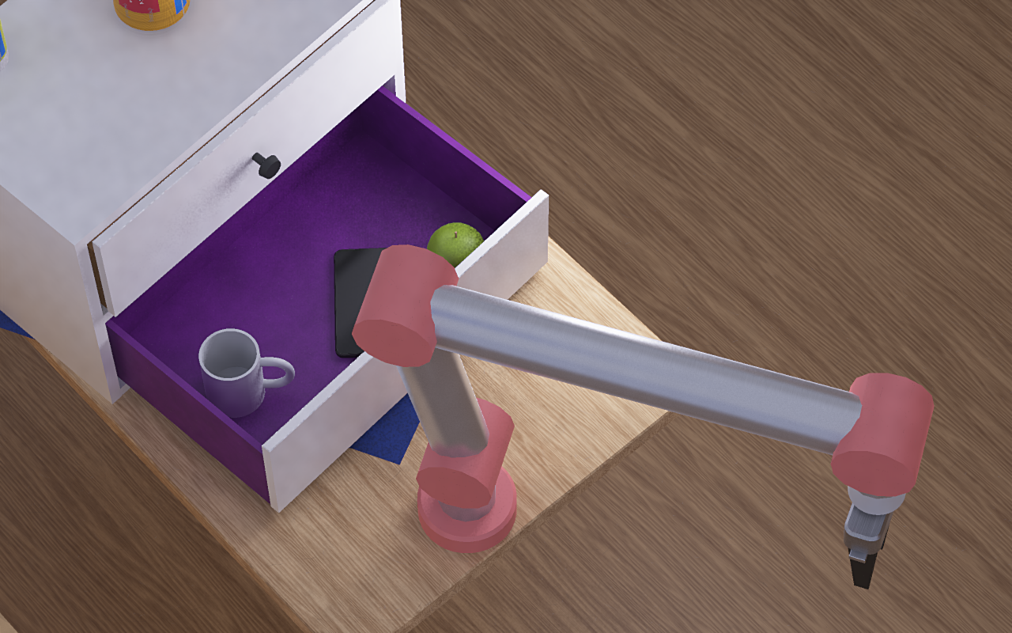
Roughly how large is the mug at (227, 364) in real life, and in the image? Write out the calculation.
True size ~ 9.0 cm
Edge pixels: (202, 344), (264, 394)
Apparent size = sqrt((264 - 202)**2 + (394 - 344)**2) = 80 px
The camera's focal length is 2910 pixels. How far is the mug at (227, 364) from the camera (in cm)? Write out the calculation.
Distance = focal length * true size / apparent size = 2910 * 9.0 / 80 = 327.4 cm
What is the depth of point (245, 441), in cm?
312.8
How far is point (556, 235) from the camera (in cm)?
415.7
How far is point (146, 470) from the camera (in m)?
3.958
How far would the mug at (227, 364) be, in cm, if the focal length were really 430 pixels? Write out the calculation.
Distance = focal length * true size / apparent size = 430 * 9.0 / 80 = 48.4 cm
